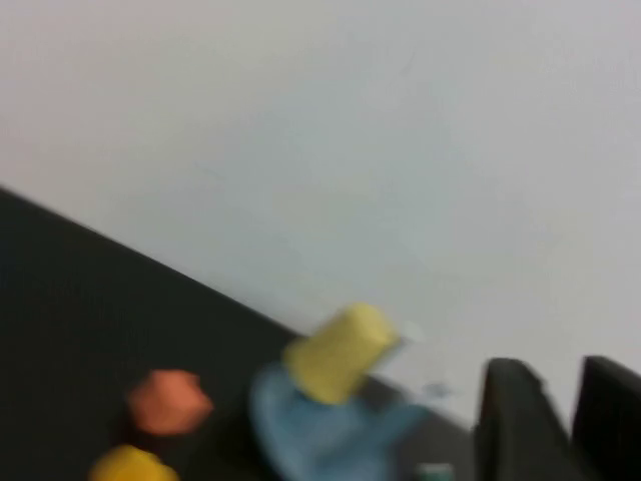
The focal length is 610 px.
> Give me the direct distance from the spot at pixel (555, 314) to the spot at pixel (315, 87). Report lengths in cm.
about 47.0 centimeters
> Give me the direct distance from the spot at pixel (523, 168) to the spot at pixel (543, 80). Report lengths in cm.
about 10.4 centimeters
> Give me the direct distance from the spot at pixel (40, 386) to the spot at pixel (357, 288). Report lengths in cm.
about 41.3 centimeters
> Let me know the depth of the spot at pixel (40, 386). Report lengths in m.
about 0.481 meters
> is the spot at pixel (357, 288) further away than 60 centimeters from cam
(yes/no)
yes
